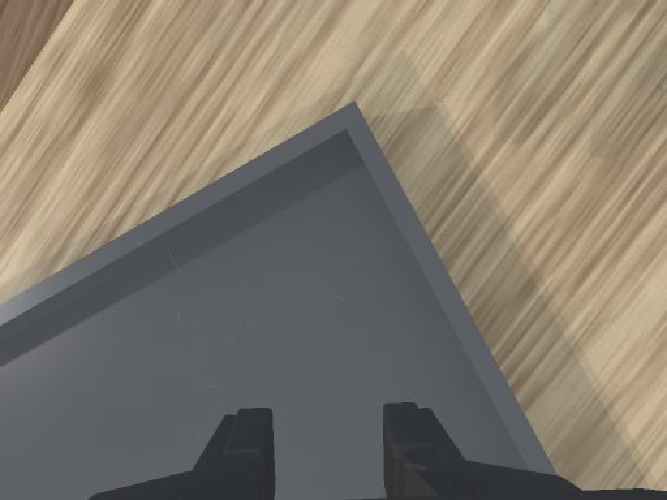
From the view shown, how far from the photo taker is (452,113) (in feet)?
0.68

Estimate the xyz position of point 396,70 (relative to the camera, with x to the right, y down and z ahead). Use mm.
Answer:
(23, -65, 212)

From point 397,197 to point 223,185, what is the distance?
5.9 cm

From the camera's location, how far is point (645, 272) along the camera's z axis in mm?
195

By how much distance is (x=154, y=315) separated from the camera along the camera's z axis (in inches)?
8.74

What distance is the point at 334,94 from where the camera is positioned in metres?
0.22

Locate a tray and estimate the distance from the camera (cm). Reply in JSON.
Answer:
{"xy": [253, 328], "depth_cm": 21.5}

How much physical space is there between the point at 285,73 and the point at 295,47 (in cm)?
1.0

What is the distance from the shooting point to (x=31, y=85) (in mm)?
238

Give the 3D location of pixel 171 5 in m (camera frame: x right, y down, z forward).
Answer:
(-0.064, -0.096, 0.229)

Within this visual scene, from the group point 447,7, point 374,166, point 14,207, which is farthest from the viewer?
point 14,207

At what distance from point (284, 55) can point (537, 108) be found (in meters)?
0.09

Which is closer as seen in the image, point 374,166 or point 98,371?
point 374,166

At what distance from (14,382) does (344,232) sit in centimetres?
14.5

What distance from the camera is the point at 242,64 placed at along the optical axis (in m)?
0.22

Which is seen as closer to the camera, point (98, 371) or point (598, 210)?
point (598, 210)

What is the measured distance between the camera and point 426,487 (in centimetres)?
9.8

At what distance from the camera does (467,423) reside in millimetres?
200
